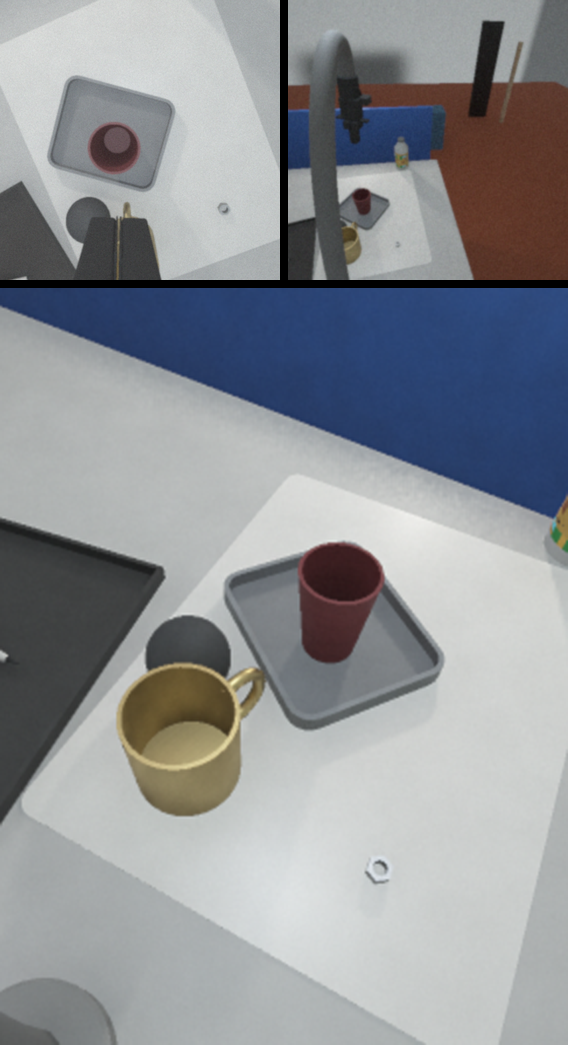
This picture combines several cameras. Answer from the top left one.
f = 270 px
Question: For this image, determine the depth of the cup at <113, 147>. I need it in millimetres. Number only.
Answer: 421

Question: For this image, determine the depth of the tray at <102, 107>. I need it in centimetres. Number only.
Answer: 41.7

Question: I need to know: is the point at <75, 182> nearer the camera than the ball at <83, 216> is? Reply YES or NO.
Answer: NO

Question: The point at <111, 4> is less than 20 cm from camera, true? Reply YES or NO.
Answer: NO

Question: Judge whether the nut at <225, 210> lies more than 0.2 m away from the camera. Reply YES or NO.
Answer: YES

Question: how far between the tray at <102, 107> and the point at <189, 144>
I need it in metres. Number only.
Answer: 0.146

